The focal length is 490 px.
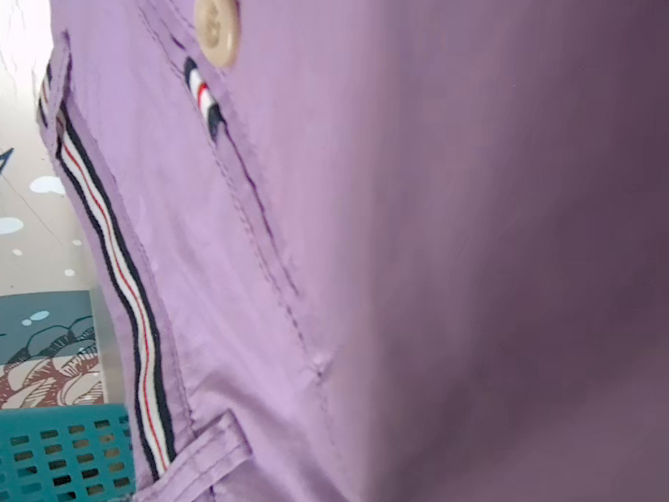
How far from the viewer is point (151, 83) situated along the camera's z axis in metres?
0.154

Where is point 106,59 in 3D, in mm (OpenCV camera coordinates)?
(-71, -57, 181)

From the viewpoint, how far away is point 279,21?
0.340 feet

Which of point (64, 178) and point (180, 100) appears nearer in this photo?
point (180, 100)

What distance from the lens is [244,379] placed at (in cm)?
12.9

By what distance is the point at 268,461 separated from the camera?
12.1 cm

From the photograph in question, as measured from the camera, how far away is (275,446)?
11.9 cm

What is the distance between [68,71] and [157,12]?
0.091 meters

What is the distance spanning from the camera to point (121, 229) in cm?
18.5

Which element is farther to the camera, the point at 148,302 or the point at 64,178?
the point at 64,178

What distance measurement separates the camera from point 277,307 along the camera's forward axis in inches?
4.51

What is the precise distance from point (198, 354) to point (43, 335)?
0.504 m

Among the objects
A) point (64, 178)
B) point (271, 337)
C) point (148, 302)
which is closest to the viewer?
point (271, 337)

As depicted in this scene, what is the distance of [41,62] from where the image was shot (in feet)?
1.447

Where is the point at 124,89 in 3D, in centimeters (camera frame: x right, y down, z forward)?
(-6.3, -4.6, 17.3)

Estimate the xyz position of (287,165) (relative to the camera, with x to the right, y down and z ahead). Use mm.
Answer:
(-9, -16, 109)

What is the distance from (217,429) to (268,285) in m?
0.044

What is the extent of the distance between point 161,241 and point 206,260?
0.028 m

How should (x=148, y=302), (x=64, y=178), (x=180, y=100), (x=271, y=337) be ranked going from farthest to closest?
(x=64, y=178) → (x=148, y=302) → (x=180, y=100) → (x=271, y=337)

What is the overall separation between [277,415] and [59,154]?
0.162 m

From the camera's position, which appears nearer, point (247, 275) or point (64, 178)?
point (247, 275)

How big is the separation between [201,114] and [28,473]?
0.843 feet

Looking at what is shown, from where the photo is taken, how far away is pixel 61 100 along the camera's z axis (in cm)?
22.4
